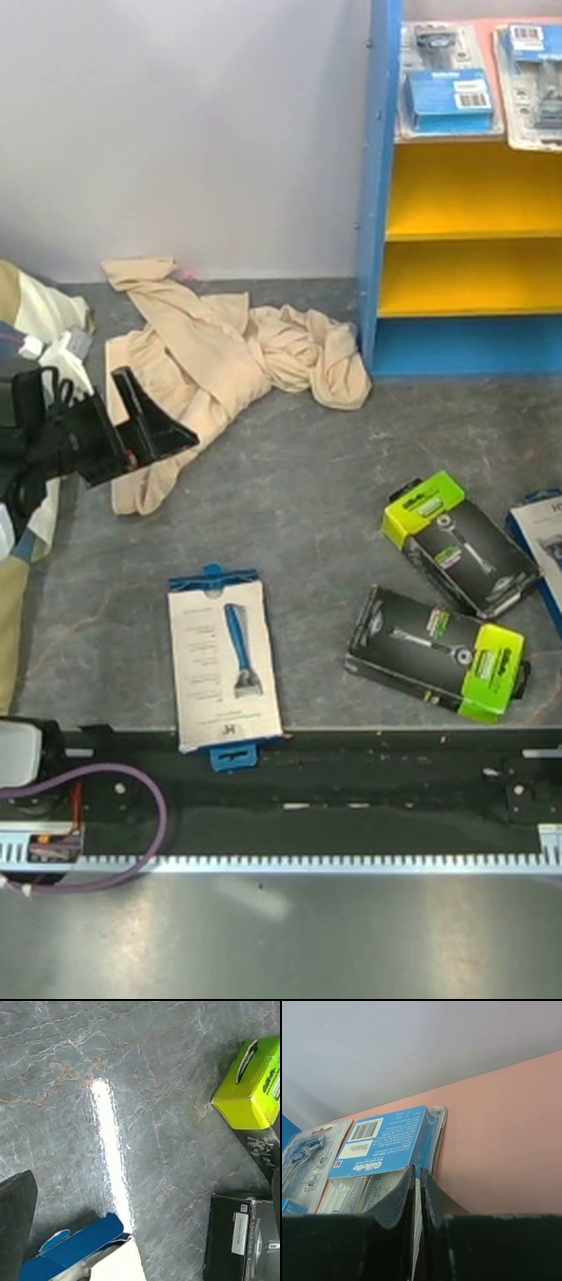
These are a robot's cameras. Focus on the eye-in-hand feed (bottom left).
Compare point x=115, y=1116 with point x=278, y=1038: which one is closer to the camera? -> point x=115, y=1116
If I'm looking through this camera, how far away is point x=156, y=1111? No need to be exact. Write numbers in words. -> fifteen inches
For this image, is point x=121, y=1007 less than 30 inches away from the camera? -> yes
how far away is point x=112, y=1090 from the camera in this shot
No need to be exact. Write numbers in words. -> fourteen inches
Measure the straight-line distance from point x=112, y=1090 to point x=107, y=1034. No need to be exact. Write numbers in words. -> two inches
